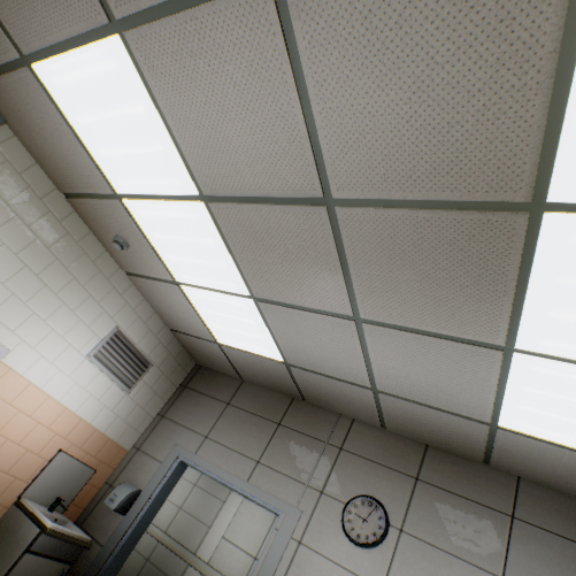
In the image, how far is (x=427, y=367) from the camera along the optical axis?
108 inches

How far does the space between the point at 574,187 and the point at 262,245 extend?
70.8 inches

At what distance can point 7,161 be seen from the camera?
10.8 feet

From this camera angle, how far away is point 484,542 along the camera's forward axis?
2.91 m

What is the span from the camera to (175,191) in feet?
9.04

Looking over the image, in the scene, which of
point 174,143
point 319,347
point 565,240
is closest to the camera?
point 565,240

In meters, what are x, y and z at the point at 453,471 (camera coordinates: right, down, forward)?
(1.59, 1.77, 3.37)

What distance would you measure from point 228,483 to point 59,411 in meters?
1.96

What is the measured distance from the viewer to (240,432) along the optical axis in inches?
172

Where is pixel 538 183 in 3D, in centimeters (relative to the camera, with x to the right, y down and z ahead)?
(103, -42, 152)

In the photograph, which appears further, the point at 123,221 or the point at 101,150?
the point at 123,221

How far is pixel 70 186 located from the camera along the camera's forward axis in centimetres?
349

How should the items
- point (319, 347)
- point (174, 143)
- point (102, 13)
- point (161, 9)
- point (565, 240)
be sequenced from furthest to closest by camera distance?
point (319, 347), point (174, 143), point (102, 13), point (161, 9), point (565, 240)

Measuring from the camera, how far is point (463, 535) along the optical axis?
2988 millimetres

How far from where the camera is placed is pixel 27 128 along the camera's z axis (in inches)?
124

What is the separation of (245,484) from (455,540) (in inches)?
82.5

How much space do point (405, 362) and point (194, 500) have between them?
20.8 feet

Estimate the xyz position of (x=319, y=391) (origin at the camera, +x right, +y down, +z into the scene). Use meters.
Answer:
(0.35, 1.16, 4.01)

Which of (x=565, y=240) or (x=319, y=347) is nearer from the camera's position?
(x=565, y=240)

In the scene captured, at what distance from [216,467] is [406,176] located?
3.74 m

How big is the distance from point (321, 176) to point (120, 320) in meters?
3.29

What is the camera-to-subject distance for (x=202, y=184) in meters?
2.55
